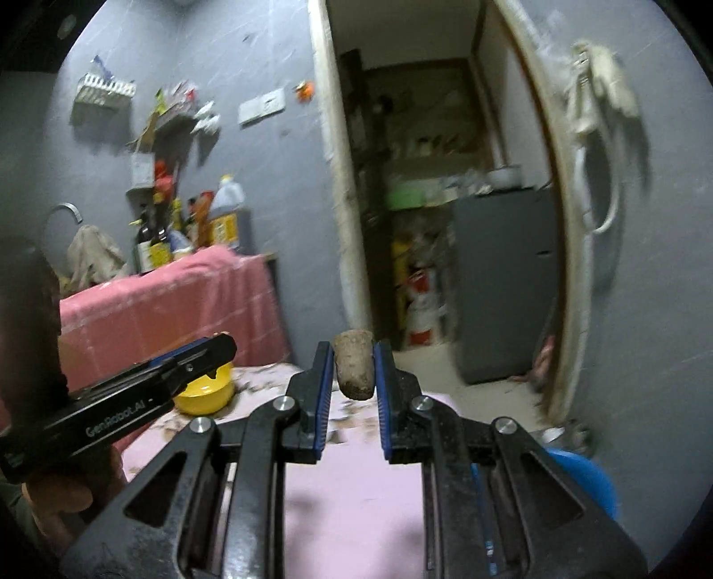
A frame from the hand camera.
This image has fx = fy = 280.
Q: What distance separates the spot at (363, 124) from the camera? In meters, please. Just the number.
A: 1.459
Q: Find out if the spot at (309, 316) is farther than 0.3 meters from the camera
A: Yes
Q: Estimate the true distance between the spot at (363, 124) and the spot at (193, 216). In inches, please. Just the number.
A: 45.5
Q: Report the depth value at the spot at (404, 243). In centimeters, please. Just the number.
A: 168.0
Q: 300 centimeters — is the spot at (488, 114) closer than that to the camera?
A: Yes
